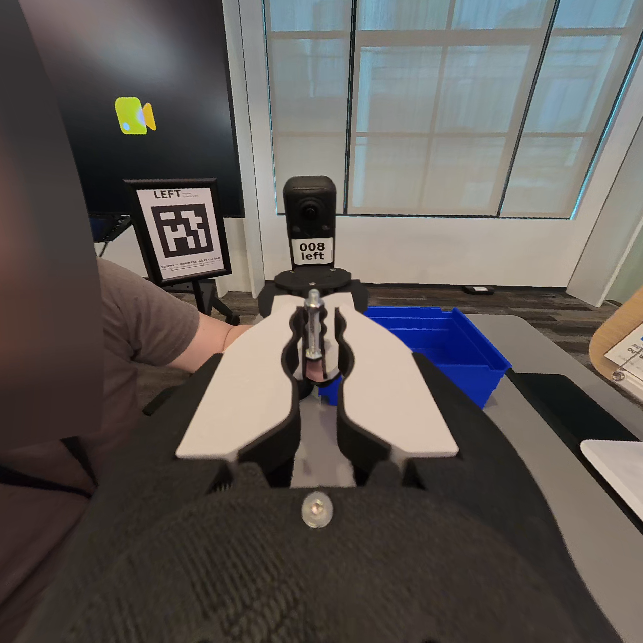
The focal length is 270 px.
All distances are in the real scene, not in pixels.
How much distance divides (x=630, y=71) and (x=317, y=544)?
3881 millimetres

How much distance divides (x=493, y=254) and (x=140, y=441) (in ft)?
11.264

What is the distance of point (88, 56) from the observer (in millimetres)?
1112

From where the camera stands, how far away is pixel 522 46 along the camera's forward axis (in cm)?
218.5

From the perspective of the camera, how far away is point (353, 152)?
8.410ft

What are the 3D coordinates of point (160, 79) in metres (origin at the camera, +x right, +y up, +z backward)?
(-0.683, 1.023, -1.142)

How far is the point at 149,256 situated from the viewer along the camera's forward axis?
2.718 feet

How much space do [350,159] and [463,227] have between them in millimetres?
1325

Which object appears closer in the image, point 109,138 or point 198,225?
point 198,225

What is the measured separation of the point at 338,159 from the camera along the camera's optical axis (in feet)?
8.497

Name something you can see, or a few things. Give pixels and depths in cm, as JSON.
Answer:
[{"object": "nut", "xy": [312, 354], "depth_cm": 15.9}, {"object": "bolt", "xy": [314, 327], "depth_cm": 14.8}]

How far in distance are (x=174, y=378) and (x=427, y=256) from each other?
2.613 m

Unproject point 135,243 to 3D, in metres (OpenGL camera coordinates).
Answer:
(-1.821, 0.764, -2.635)

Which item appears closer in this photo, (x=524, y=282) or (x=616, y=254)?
(x=616, y=254)

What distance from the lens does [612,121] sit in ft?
7.609

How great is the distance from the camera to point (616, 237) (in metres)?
2.462

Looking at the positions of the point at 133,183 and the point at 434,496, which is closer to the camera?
the point at 434,496

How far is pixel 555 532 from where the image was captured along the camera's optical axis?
0.167ft
